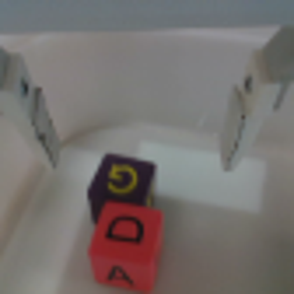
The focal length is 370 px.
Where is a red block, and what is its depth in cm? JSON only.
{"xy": [127, 246], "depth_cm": 19.4}
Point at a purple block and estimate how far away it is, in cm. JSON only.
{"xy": [120, 180], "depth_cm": 22.3}
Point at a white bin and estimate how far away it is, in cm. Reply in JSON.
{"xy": [54, 229], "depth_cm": 24.2}
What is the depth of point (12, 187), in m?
0.255
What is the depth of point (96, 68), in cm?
26.6
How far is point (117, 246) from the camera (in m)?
0.194
